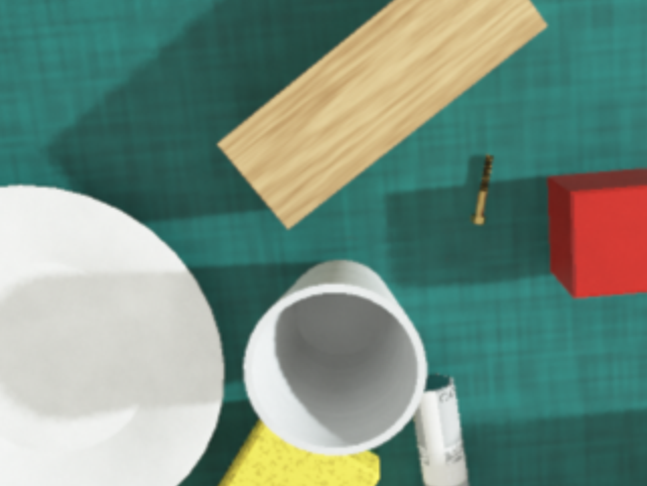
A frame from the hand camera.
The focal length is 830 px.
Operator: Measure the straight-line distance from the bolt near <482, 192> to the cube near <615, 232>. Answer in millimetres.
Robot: around 64mm
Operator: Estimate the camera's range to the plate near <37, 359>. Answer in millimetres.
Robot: around 404mm
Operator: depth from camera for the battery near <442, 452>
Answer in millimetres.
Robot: around 387mm
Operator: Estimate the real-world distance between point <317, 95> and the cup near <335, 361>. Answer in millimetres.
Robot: around 131mm
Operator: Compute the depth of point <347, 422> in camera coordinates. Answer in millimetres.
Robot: around 343mm
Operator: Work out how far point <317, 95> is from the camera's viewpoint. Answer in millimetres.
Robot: around 325mm
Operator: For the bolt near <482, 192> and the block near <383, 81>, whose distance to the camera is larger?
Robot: the bolt
